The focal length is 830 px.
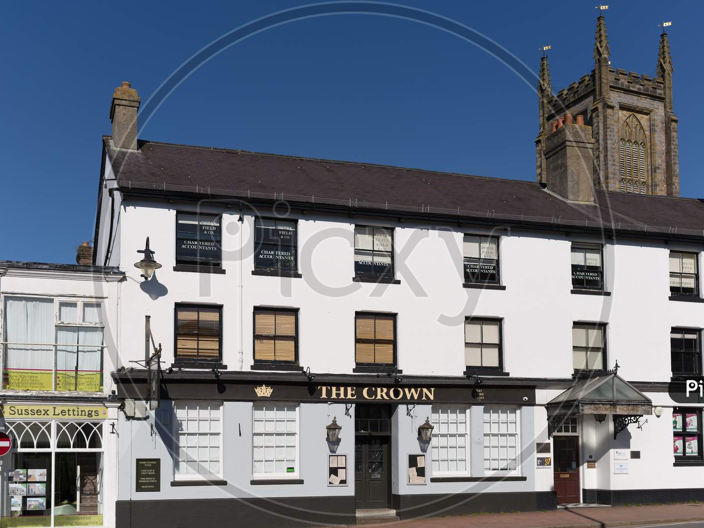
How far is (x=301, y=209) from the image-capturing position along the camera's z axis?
2483 centimetres

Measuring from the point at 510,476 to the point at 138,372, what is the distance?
11976 mm

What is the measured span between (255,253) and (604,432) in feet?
43.0

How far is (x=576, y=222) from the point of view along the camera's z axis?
91.1 ft

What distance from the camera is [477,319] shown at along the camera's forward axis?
26599 mm

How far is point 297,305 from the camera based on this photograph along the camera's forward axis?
80.0 feet

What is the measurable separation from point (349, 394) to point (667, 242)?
1305 centimetres

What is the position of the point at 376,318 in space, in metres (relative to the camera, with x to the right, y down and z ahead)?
(0.74, 1.68, 25.37)

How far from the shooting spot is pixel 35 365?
2219 centimetres

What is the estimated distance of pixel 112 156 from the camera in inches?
1005

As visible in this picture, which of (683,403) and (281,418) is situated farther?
(683,403)

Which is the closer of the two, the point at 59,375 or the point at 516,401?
the point at 59,375

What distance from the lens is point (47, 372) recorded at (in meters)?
22.2

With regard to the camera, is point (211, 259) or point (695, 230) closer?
point (211, 259)

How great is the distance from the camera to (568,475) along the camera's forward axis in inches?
1078

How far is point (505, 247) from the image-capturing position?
1069 inches

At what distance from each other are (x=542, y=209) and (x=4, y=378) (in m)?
18.0

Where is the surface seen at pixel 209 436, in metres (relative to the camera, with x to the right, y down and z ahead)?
(-3.96, 4.77, 22.98)

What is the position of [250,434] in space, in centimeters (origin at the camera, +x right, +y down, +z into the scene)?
(-284, 477, 2327)

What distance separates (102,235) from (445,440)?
47.2 ft

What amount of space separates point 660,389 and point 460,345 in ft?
24.8
